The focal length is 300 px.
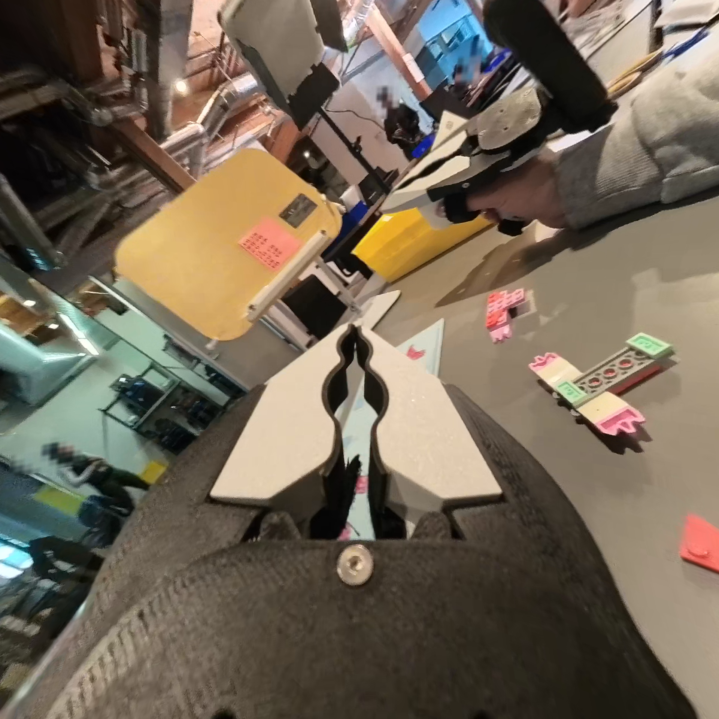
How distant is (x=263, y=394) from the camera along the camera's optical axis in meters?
0.092

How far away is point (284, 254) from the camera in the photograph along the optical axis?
1.741ft

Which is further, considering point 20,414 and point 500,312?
point 20,414

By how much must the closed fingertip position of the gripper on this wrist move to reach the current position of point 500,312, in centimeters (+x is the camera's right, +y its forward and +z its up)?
(11.8, 10.1, 2.4)

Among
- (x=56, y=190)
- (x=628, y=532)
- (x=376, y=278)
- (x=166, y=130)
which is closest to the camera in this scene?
(x=628, y=532)

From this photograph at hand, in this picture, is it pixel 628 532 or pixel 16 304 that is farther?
pixel 16 304

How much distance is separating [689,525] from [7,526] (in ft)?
23.785

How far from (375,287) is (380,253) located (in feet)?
0.483

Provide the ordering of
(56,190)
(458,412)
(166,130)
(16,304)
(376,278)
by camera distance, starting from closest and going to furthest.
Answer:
(458,412) < (376,278) < (56,190) < (166,130) < (16,304)

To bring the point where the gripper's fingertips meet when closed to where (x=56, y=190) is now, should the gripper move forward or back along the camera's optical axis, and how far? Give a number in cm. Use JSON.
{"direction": "forward", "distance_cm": 255.5}

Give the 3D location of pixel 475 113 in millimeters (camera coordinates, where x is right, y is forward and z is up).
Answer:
(815, 2121, 1729)

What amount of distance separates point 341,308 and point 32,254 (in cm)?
264.8

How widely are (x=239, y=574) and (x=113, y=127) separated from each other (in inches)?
145.64

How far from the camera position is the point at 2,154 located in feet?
8.016

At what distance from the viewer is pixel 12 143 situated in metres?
2.458

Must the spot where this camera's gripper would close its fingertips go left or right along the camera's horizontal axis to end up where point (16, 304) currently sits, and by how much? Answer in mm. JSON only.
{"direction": "left", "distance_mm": 4056}

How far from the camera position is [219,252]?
1.650 feet

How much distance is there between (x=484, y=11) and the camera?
0.190 metres

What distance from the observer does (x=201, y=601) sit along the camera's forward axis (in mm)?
46

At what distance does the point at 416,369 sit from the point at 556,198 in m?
0.260

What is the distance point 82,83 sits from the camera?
228.1 cm

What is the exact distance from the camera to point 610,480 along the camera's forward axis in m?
0.131

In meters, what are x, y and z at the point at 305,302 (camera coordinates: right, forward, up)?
(-0.554, 3.089, 0.585)

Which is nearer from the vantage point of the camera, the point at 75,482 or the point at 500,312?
the point at 500,312

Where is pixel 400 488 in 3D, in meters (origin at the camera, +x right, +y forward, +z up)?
(0.009, 0.069, -0.030)

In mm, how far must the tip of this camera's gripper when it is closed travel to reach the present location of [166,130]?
4073

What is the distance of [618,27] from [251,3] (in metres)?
0.881
